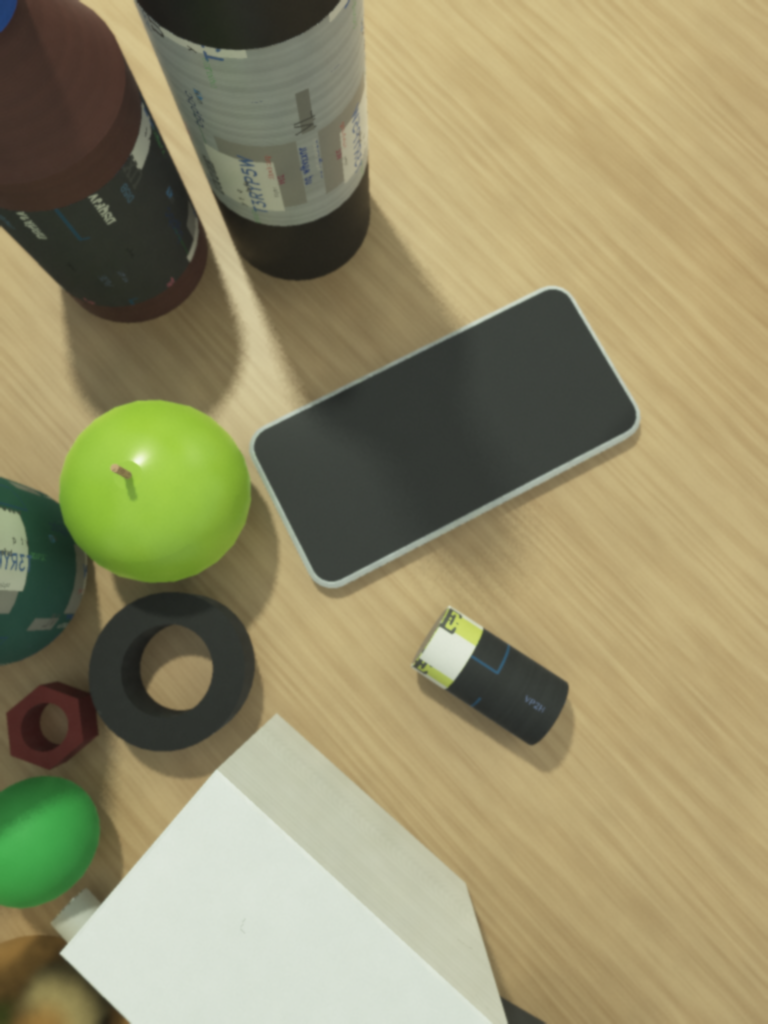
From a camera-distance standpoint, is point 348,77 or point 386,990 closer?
point 386,990

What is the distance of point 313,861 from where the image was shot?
0.158m

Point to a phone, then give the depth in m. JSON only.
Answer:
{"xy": [442, 435], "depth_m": 0.259}

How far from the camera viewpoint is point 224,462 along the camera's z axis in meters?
0.221

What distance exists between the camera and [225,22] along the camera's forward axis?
15.6 centimetres

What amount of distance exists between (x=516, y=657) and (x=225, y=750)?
4.42 inches

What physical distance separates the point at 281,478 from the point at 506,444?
8.7 centimetres

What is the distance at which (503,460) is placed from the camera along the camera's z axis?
0.258m

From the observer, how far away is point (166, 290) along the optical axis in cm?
26.1

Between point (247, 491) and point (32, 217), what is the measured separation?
0.104 metres

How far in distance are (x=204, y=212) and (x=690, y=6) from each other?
23.1 centimetres

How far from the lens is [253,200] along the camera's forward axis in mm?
225

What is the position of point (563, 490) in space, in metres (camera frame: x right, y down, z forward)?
(0.070, -0.008, 0.264)

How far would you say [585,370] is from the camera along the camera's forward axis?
263mm

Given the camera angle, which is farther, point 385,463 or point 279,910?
point 385,463

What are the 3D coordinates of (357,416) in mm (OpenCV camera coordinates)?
(-10, -37, 260)

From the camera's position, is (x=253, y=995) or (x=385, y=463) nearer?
(x=253, y=995)

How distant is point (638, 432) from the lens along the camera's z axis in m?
0.268
